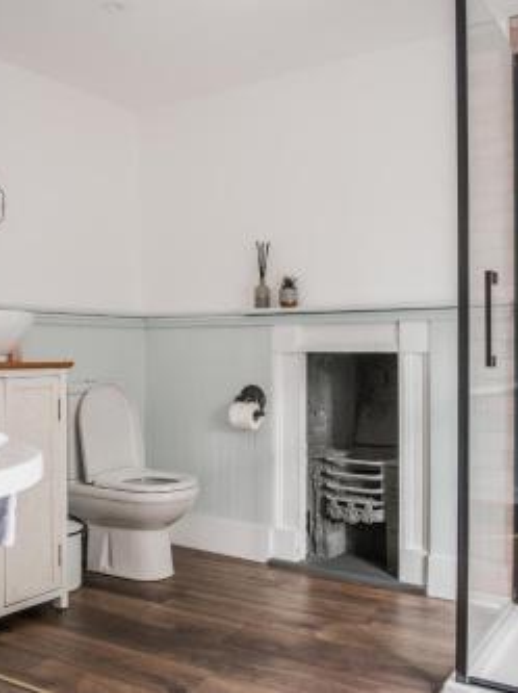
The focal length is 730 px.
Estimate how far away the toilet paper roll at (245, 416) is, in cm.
329.6
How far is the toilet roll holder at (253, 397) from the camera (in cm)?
336.9
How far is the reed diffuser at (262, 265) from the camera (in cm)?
336.3
